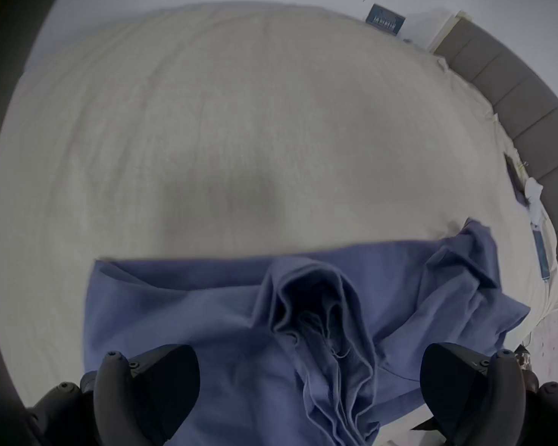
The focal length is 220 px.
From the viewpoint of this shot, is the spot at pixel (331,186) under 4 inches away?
No
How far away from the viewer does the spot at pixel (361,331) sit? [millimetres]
116 millimetres
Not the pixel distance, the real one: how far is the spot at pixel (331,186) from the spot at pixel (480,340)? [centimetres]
21.6 centimetres
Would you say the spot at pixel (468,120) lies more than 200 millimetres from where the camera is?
Yes
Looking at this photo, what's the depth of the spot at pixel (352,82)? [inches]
11.5 inches
